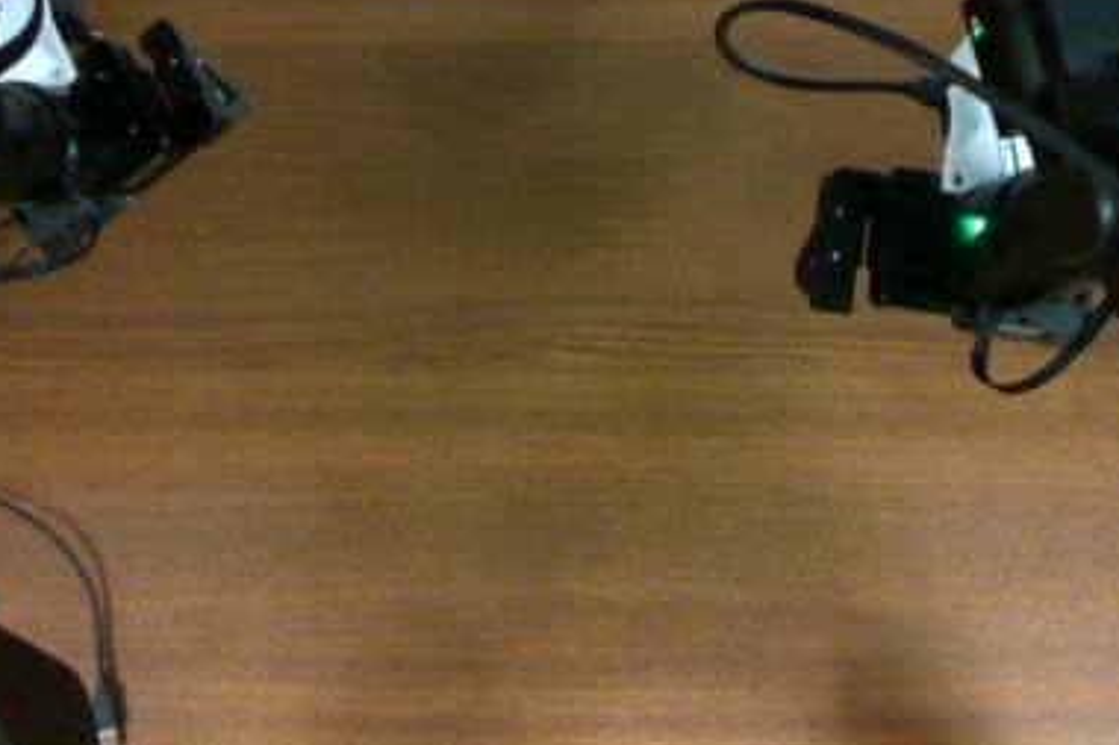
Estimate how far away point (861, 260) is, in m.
0.624
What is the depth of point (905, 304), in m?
0.604
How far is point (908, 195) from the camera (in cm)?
61.2
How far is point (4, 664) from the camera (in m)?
0.436
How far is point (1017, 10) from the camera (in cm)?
52.6
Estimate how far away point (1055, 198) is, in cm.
47.5
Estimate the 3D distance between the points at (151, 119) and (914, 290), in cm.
37.8
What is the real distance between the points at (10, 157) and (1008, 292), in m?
0.429
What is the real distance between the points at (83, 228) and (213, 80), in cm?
10.9
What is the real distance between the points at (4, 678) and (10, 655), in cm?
1.0
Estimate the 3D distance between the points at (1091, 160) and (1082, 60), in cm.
6.3
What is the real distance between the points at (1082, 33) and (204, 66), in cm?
44.5
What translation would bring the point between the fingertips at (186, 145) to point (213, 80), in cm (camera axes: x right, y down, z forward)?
2.6, -3.0, -4.3
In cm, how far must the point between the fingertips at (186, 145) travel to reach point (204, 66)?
7.0
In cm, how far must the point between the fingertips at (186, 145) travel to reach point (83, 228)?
7.8
